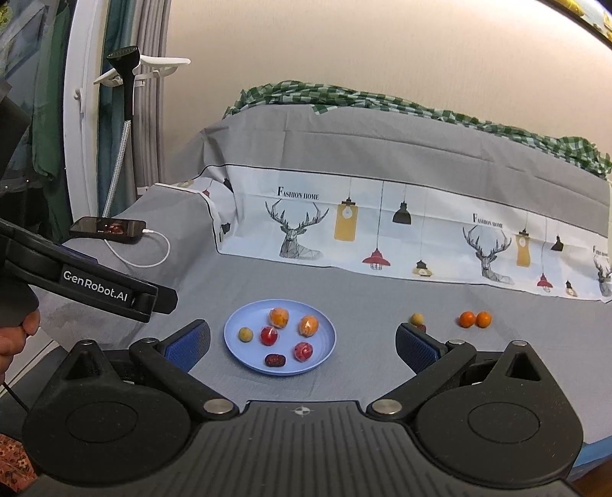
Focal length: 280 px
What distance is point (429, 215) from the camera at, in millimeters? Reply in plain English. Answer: Point (429, 215) has a depth from the camera of 794 millimeters.
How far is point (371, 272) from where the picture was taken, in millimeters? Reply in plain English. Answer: The range from the camera to point (371, 272) is 747 millimeters.
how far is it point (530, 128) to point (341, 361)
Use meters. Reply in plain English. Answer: The segment joining point (530, 128) and point (341, 361) has a length of 1.094 meters.
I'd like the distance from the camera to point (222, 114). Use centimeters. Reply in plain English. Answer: Relative to the camera, point (222, 114) sits at a depth of 100.2 centimeters.
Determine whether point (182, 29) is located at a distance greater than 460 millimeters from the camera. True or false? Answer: true
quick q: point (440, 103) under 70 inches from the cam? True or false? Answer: true
